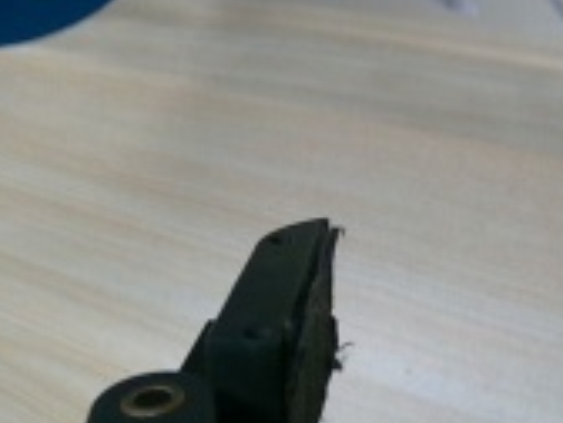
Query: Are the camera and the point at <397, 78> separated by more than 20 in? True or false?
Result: False
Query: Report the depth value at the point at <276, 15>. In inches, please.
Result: The depth is 10.0 in.
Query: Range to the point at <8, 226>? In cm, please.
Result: Roughly 32.5 cm from the viewpoint.
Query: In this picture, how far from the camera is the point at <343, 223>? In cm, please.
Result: It's about 23.7 cm away.
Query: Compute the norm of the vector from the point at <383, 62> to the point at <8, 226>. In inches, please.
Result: The distance is about 7.1 in.
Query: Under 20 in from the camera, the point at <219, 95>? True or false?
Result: True
